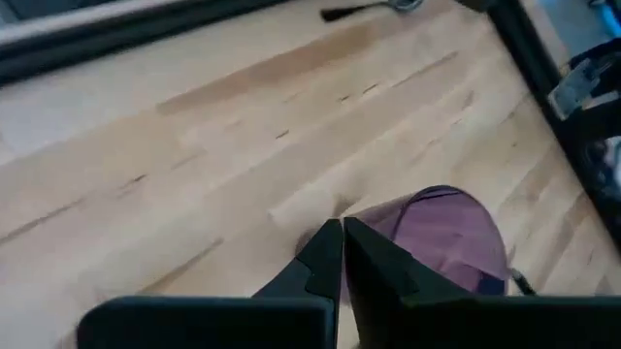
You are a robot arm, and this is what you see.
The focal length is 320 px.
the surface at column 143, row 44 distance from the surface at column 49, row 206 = 154 mm.
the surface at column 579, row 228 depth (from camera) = 523 mm.
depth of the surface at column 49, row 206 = 226 mm.
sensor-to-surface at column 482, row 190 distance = 434 mm.
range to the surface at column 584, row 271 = 504 mm.
